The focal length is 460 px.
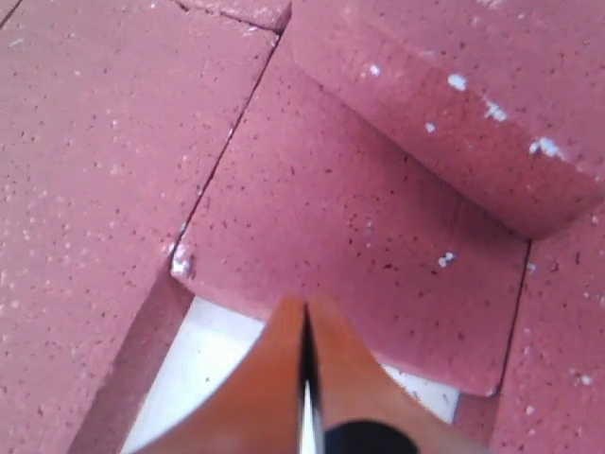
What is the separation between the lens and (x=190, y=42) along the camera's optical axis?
20.5 cm

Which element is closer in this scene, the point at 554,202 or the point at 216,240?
the point at 554,202

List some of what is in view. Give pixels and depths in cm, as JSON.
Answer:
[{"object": "bricks", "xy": [340, 207], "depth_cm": 17.5}]

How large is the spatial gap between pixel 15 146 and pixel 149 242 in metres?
0.07

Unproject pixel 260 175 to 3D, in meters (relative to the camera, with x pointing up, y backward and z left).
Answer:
(0.012, -0.179, 0.016)

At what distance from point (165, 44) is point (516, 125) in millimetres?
147

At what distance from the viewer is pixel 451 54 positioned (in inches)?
5.54

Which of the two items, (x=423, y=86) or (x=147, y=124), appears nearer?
(x=423, y=86)

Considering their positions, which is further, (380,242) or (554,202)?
(380,242)

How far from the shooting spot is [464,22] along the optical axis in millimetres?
145

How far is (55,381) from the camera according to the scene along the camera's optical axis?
154 mm

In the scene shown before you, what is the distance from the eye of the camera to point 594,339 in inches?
6.19

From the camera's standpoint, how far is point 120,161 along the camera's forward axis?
0.603 feet

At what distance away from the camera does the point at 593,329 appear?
15.9 cm

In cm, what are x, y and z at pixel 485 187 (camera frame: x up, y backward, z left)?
(0.6, -16.2, -6.4)

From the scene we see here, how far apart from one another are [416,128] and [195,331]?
0.426 ft

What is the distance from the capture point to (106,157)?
0.18 metres

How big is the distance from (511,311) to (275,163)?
10.0cm
